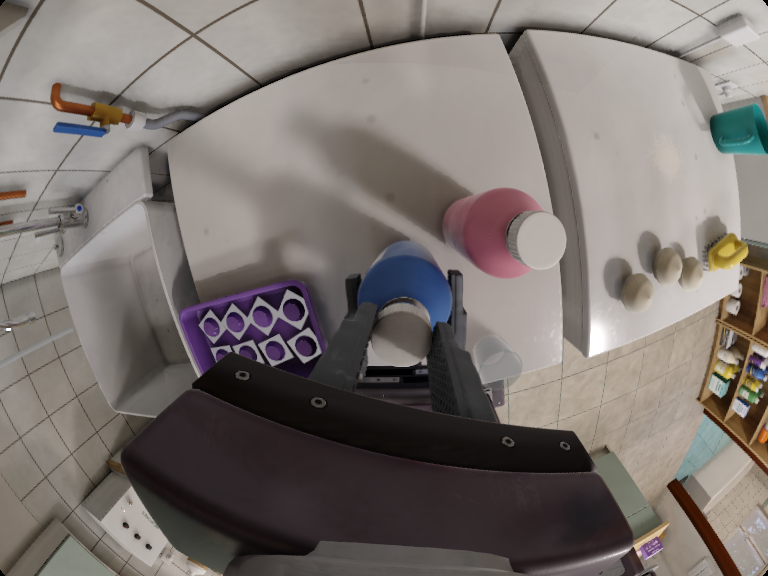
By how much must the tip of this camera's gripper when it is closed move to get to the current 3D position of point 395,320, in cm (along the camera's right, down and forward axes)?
(-0.5, -0.8, -1.6)

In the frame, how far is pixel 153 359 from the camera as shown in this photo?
0.802m

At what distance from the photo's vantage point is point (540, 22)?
0.281 m

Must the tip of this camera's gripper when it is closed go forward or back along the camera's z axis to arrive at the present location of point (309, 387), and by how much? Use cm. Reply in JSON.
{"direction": "back", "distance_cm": 11.4}

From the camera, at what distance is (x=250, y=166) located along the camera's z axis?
1.235ft

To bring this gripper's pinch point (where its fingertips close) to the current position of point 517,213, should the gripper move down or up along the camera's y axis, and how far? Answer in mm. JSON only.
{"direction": "up", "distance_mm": 81}

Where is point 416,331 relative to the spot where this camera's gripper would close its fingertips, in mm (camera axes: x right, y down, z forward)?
(7, -1, -15)

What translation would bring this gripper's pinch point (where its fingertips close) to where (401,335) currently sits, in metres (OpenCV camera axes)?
(-0.002, 0.002, -0.014)

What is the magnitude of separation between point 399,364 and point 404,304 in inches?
1.49

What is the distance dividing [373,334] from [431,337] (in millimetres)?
35

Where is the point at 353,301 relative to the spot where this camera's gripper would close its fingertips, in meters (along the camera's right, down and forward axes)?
(-0.040, -0.014, 0.078)

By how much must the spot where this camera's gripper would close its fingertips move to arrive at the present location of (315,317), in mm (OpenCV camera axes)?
(-105, 13, 197)

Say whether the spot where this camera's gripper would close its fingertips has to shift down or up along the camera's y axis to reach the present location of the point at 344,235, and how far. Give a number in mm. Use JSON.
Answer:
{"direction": "up", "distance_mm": 100}

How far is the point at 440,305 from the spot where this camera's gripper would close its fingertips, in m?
0.055

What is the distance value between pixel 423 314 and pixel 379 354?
37mm

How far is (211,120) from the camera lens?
36.0cm

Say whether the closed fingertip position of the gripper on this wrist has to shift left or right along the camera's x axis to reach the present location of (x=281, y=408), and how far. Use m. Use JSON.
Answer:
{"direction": "left", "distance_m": 0.035}

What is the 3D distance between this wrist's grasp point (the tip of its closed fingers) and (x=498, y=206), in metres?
0.118

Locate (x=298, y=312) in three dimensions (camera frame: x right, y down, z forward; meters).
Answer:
(-0.124, 0.036, 0.403)

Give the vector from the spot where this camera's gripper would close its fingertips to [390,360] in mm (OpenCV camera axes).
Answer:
(-8, 18, -9)
